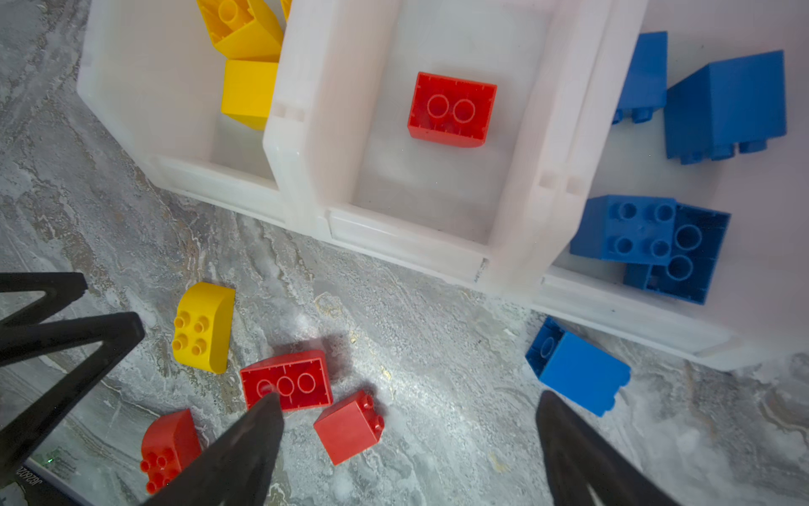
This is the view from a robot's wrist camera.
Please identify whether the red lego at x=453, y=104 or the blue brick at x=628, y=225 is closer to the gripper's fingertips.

blue brick

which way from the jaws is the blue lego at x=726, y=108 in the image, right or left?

right

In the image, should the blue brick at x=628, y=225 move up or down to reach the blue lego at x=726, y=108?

up

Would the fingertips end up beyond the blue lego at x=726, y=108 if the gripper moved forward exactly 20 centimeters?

yes

